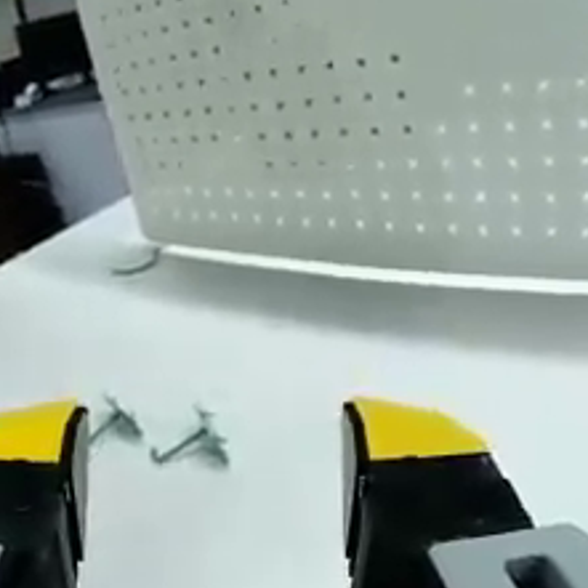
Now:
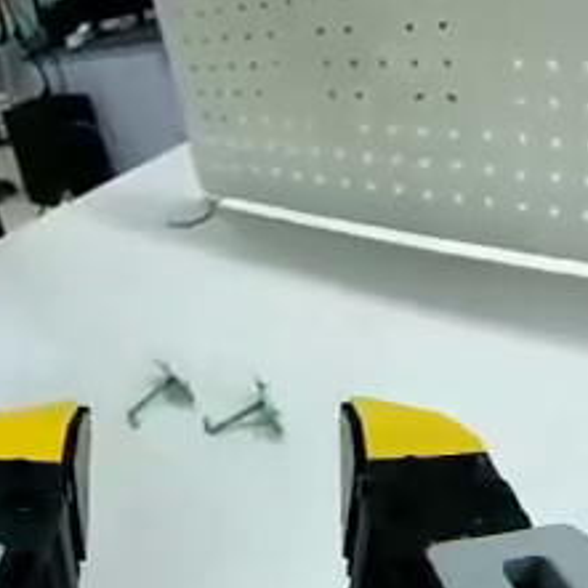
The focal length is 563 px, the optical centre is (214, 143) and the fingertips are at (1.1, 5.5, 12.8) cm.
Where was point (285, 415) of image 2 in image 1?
[229, 442]
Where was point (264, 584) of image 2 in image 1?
out of view
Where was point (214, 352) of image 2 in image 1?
[161, 387]
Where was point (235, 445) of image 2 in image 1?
[181, 473]
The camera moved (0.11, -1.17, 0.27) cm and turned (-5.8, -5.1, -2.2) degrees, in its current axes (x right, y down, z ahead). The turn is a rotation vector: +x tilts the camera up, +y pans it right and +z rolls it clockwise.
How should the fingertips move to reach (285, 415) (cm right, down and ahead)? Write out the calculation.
Match in image 1: (229, 442)
Lens distortion: too large to triangulate
Depth ≈ 29.8 cm
Right of the camera ≈ 4.2 cm
Down from the camera ≈ 15.8 cm
Offset = (right, down, depth) − fingertips = (4.2, 15.8, 29.8) − (1.1, 5.5, 12.8) = (3.1, 10.3, 17.0) cm
Between the fingers? no
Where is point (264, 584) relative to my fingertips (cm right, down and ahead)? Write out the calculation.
Match in image 1: out of view, so can't triangulate
Depth ≈ 19.3 cm
Right of the camera ≈ 2.3 cm
Down from the camera ≈ 19.6 cm
Offset = (right, down, depth) − fingertips = (2.3, 19.6, 19.3) − (1.1, 5.5, 12.8) = (1.2, 14.1, 6.5) cm
Between the fingers? no
